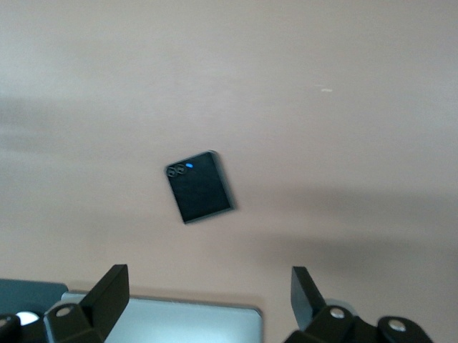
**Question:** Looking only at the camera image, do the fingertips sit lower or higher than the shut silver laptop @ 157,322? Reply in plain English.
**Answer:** In the camera image, the fingertips appear higher than the shut silver laptop @ 157,322.

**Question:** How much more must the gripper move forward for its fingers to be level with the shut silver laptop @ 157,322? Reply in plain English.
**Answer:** For the fingertips to be even with the shut silver laptop @ 157,322, the arm must advance 21.1 centimetres.

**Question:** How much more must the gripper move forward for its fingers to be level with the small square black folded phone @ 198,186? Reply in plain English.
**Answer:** For the fingertips to be even with the small square black folded phone @ 198,186, the arm must advance 20.3 centimetres.

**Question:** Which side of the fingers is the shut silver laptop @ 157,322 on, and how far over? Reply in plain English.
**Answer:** Relative to the jaws, the side-to-side position of the shut silver laptop @ 157,322 is 9.2 centimetres to the left.

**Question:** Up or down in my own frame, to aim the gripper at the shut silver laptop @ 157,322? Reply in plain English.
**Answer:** In the gripper frame, pointing straight at the shut silver laptop @ 157,322 requires the gripper to move down.

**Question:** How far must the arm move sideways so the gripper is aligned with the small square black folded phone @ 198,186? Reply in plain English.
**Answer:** The left-right offset of the small square black folded phone @ 198,186 with respect to the end effector is 2.9 centimetres to the left.

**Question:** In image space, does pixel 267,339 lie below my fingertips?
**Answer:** Yes.

